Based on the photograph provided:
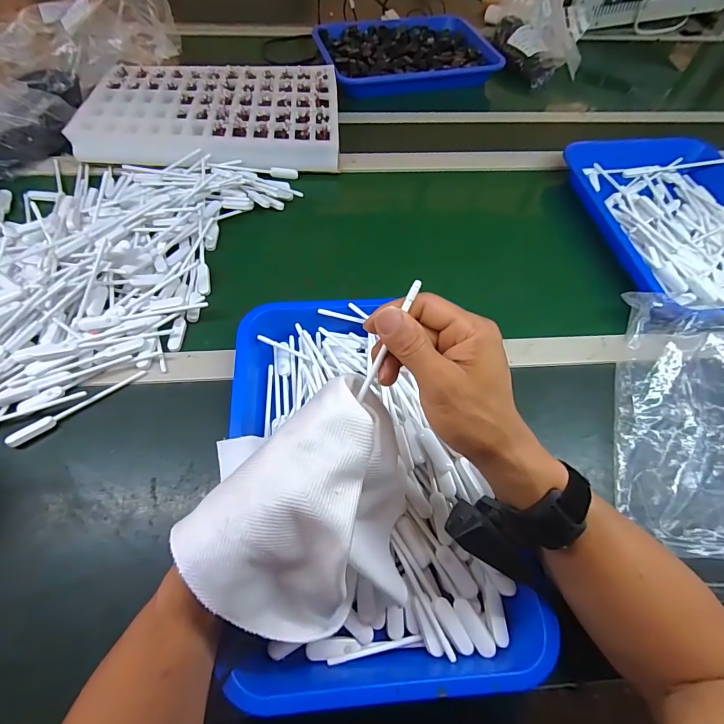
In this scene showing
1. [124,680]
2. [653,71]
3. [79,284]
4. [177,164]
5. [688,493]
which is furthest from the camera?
[653,71]

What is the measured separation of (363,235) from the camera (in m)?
0.64

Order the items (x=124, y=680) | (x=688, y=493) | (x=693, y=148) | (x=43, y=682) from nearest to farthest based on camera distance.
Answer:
(x=124, y=680) < (x=43, y=682) < (x=688, y=493) < (x=693, y=148)

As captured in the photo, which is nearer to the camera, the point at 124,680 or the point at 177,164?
the point at 124,680

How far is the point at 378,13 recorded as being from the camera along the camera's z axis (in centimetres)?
92.0

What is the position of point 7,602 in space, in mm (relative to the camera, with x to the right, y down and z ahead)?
(-311, 210, 335)

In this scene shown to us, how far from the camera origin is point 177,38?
2.211 feet

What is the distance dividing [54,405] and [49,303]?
0.12 m

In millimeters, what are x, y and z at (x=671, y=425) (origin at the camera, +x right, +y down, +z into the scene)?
(344, 71, 461)

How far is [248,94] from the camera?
67.4cm

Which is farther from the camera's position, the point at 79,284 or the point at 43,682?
the point at 79,284

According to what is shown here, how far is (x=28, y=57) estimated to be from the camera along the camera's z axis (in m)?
0.70

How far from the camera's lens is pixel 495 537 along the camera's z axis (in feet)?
0.97

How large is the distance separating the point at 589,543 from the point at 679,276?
0.45m

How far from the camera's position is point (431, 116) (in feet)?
2.81

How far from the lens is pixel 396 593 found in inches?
12.17

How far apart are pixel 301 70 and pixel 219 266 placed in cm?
45.1

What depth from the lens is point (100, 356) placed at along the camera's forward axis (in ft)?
1.44

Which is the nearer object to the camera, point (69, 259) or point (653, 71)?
point (69, 259)

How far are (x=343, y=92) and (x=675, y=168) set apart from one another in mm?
610

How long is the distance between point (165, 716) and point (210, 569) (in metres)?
0.10

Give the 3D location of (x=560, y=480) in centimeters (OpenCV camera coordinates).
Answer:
(13.4, 8.0, 27.8)

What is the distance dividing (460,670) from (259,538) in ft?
0.67
